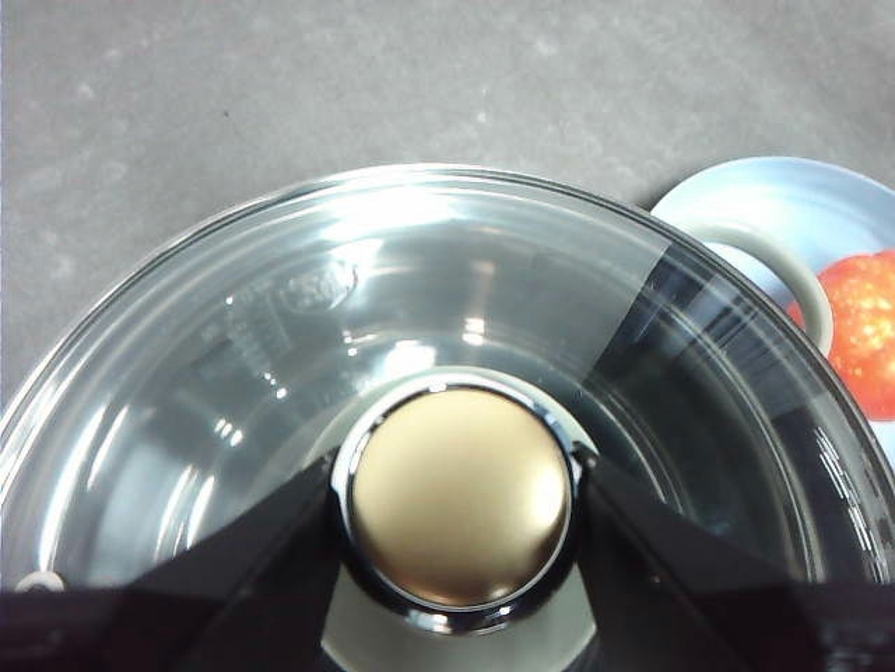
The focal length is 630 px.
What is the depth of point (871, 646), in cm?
5.2
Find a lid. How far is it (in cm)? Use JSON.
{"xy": [241, 356], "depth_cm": 21.1}
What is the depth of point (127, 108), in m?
0.388
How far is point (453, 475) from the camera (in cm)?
10.6
